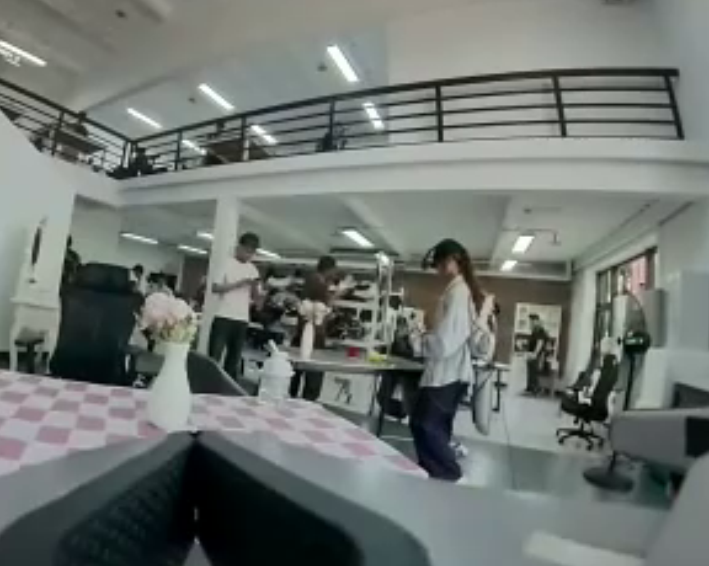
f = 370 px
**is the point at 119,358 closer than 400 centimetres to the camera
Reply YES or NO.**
YES

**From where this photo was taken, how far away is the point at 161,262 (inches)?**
239.3 inches

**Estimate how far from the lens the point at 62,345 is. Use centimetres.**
163.1 centimetres

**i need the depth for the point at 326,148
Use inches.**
180.4 inches

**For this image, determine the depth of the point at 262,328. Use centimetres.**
435.9 centimetres

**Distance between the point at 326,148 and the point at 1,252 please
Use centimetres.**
387.1 centimetres

